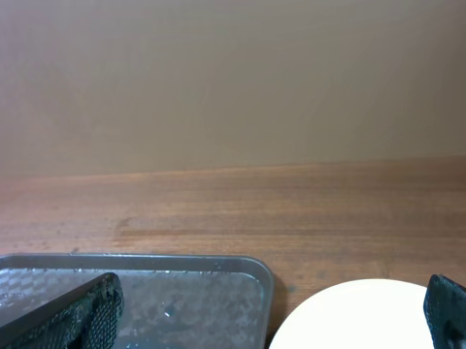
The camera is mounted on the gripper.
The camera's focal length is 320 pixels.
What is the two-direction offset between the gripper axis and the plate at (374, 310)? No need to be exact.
Right: 0.09m, down: 0.16m.
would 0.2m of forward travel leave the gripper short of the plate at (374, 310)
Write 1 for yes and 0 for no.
0
